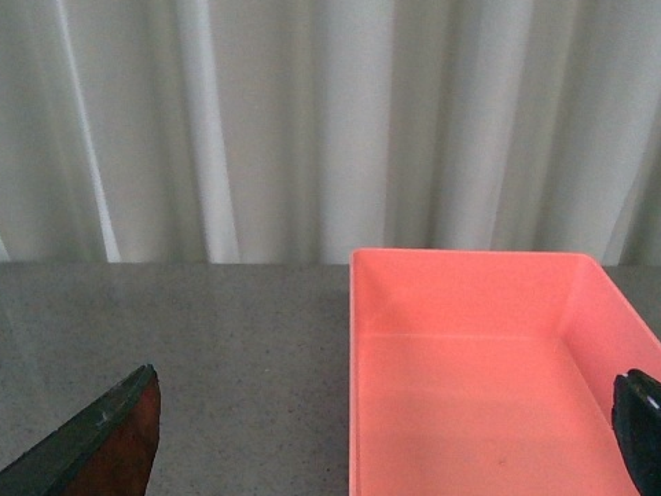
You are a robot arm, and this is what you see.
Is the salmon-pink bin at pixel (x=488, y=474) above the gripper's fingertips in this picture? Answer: No.
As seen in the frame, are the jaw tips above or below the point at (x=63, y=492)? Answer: Above.
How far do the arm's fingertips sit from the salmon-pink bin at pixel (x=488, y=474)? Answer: 39.0 centimeters.
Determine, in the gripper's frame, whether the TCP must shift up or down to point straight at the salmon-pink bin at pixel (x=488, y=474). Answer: Down.
